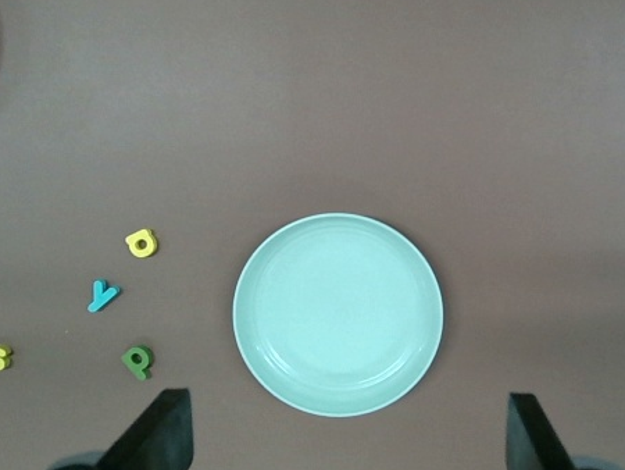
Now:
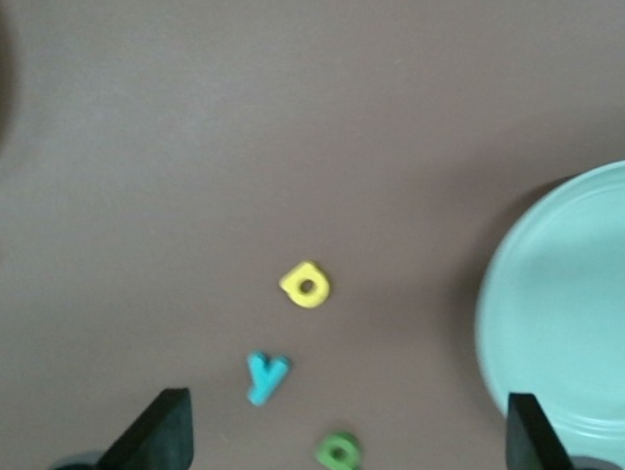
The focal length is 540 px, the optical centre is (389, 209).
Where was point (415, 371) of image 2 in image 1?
[199, 317]
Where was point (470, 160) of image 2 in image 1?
[260, 191]
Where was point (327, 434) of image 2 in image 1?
[133, 344]
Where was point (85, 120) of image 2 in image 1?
[30, 107]
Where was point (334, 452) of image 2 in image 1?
[133, 356]
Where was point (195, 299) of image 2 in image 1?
[70, 235]
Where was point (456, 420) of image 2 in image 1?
[218, 356]
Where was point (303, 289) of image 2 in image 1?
[139, 246]
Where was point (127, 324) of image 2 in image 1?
[22, 240]
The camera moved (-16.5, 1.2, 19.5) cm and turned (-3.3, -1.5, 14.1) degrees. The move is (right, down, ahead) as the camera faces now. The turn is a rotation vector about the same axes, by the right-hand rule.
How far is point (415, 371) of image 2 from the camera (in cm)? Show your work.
Same point in image 1: (199, 317)
Lens distortion: small
With the camera's turn undone = (199, 317) rotated by (3.3, 1.5, -14.1) degrees = (244, 325)
Parallax in x = 244 - 415 = -171 px
Pixels from centre = 244 - 389 = -145 px
Depth = (focal length * move right - pixels from centre * move ahead) / parallax = (540 * (-16.5) - (-145) * 19.5) / (-171) = (-8910 - (-2827.5)) / (-171) = -6082.5 / (-171) = 35.6 cm
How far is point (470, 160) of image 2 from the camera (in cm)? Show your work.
Same point in image 1: (260, 191)
Lens distortion: small
With the camera's turn undone = (260, 191) rotated by (3.3, 1.5, -14.1) degrees = (270, 190)
Parallax in x = 270 - 470 = -200 px
Pixels from centre = 270 - 389 = -119 px
Depth = (focal length * move right - pixels from centre * move ahead) / parallax = (540 * (-16.5) - (-119) * 19.5) / (-200) = (-8910 - (-2320.5)) / (-200) = -6589.5 / (-200) = 32.9 cm
